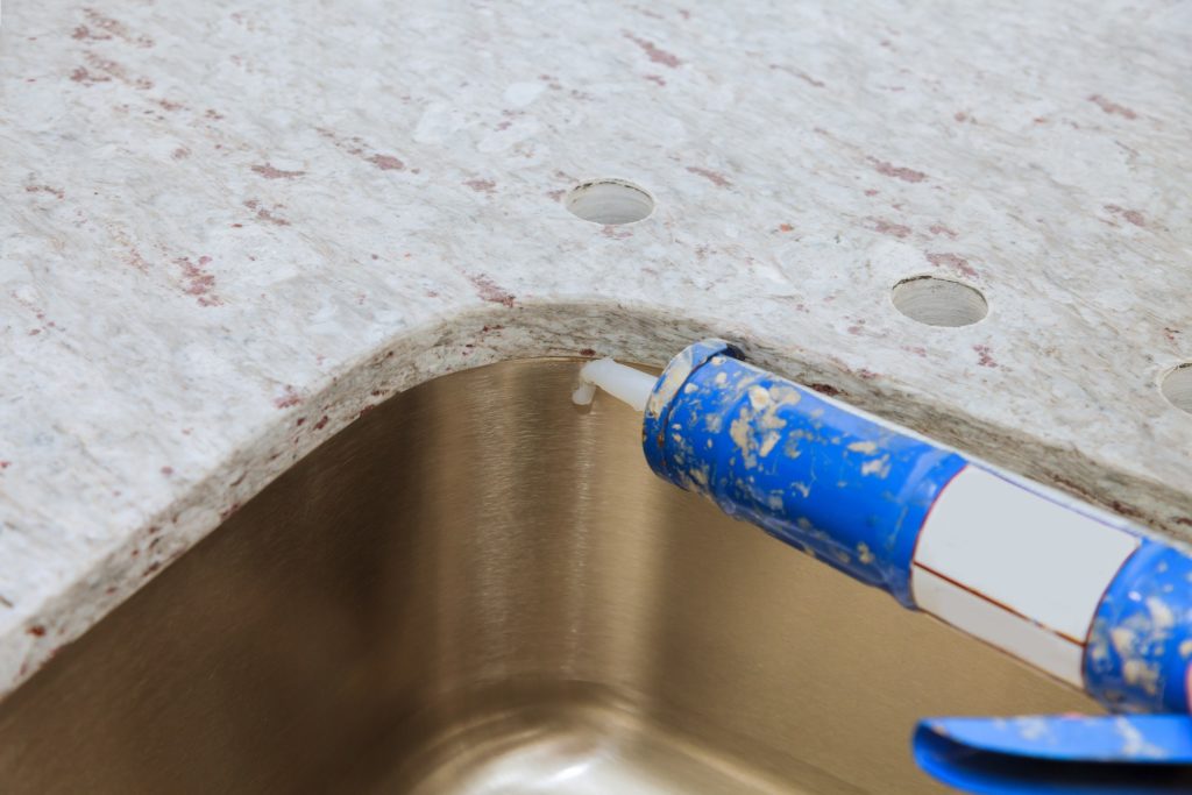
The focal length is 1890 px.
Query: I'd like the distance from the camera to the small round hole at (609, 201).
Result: Around 75.9 cm
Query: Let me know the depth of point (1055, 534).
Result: Around 57.8 cm
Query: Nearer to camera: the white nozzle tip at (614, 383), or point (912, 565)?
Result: Point (912, 565)
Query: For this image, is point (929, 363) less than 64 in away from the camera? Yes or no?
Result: Yes
